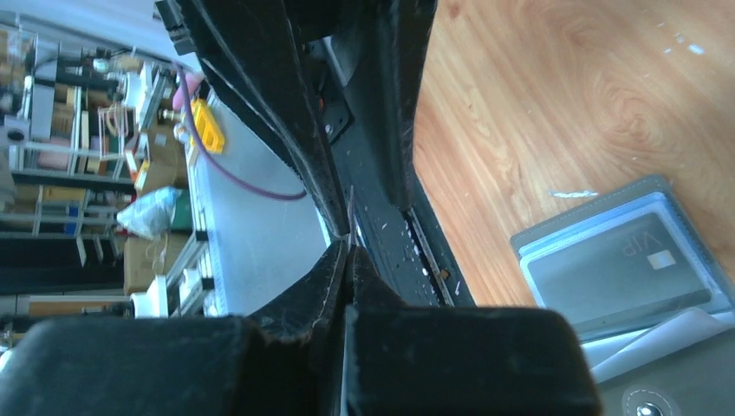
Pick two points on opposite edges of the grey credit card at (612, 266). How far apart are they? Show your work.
Physical size: about 5.3 cm
Edges: (599, 233), (634, 319)
Size in the image = sqrt((634 - 599)^2 + (319 - 233)^2) = 93 px
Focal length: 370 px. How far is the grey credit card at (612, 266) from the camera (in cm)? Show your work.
Depth = focal length * physical size / size in the image = 370 * 5.3 / 93 = 21.1 cm
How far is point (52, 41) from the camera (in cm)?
63.3
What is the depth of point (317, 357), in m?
0.07
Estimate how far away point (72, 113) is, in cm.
389.1
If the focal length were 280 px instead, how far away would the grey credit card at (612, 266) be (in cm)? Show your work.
Depth = focal length * physical size / size in the image = 280 * 5.3 / 93 = 16.0 cm
